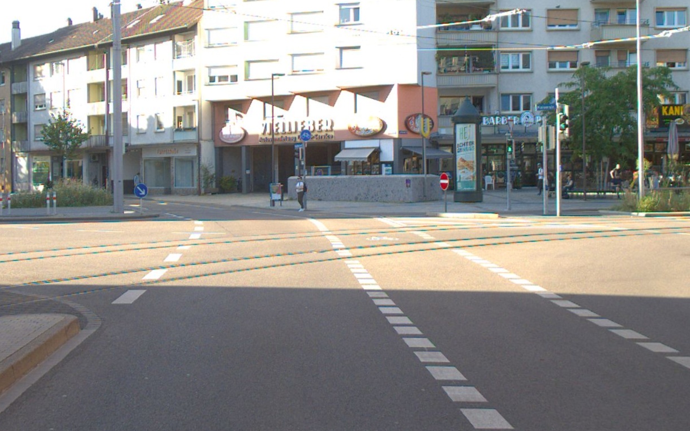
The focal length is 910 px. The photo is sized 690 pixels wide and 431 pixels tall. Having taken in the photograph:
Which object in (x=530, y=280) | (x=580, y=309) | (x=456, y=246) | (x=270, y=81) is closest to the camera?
(x=580, y=309)

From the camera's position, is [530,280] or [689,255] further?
[689,255]

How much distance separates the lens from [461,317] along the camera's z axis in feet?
33.8

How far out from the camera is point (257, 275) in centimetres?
1402

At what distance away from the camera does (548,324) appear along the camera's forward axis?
10030 mm

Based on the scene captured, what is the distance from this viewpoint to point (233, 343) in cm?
844

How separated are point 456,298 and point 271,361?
453cm

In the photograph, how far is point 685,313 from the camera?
11.1 meters

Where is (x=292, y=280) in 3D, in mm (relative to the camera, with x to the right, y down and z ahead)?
(-772, 907, 13382)

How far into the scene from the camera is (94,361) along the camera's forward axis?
7372 millimetres

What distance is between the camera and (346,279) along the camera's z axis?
1368 centimetres

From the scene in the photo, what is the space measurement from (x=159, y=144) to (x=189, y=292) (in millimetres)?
62780

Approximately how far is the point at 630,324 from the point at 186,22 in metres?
64.4

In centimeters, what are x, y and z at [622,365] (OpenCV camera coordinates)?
(230, 119, 788)

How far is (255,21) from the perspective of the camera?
2595 inches

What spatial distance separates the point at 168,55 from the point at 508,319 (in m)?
66.1

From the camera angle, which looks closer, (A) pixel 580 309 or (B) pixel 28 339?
(B) pixel 28 339

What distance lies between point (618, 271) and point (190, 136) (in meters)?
59.3

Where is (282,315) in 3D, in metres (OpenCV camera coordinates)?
(-0.69, 1.06, 10.12)

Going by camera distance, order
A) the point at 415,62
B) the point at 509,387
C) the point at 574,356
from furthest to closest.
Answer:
the point at 415,62 > the point at 574,356 > the point at 509,387

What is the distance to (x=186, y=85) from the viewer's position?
241 feet

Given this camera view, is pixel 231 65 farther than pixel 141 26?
No

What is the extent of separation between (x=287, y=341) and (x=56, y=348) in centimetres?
208
